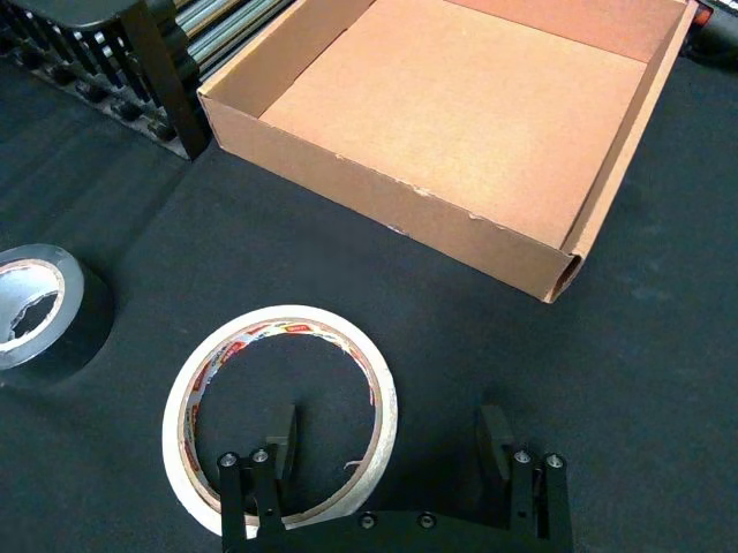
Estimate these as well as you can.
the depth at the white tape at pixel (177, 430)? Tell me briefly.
About 0.176 m from the camera.
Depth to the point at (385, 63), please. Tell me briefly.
Depth: 0.291 m.
